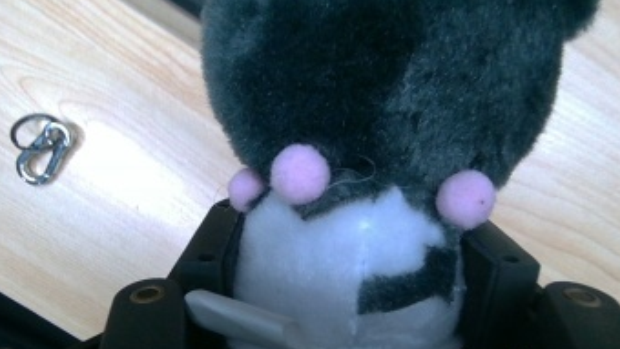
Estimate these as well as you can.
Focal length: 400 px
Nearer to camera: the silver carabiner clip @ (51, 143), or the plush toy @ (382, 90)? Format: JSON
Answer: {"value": "plush toy"}
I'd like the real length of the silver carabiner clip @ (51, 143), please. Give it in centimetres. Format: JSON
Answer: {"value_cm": 4.6}
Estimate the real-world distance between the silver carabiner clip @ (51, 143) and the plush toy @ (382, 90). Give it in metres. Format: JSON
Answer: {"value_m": 0.260}
